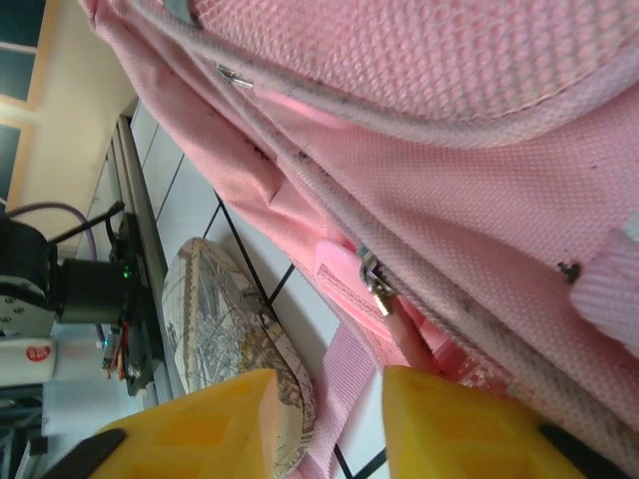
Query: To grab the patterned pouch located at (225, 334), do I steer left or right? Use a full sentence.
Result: Relative to my fingers, the patterned pouch located at (225, 334) is on my left.
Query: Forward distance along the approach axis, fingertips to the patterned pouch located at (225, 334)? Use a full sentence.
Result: For the fingertips to be even with the patterned pouch located at (225, 334), the arm must advance 3.3 inches.
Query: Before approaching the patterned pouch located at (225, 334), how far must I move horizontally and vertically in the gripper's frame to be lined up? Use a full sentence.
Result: The alignment correction needed for the patterned pouch located at (225, 334) in gripper coordinates is 1.9 inches left and 2.1 inches down.
